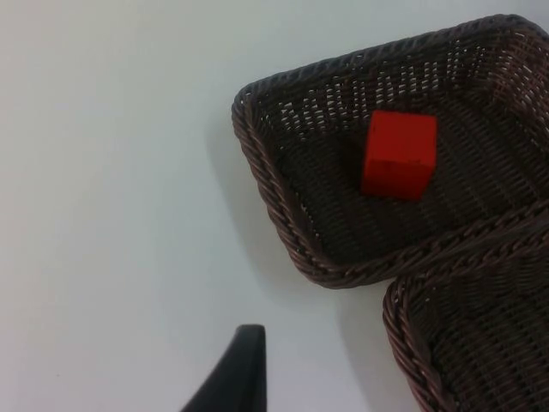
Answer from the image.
Q1. Edge to edge, how wide is the red cube? A rough figure will do. Reply in plain English.
A1. About 5 centimetres.

Q2. What distance is the red cube from the camera at? A rough figure will do. Reply in plain English.
A2. Approximately 40 centimetres.

